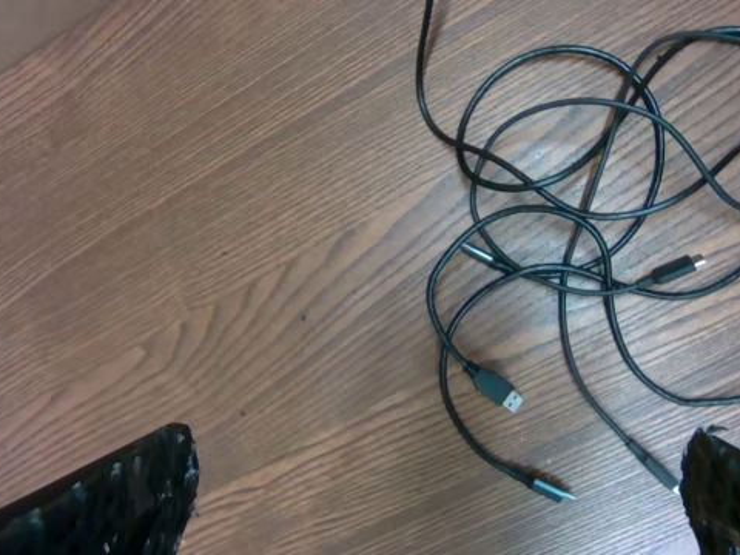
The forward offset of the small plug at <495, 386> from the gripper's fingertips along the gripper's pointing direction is 0.19m.
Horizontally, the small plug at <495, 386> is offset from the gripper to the right.
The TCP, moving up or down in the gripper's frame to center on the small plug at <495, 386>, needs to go 0.14m down.
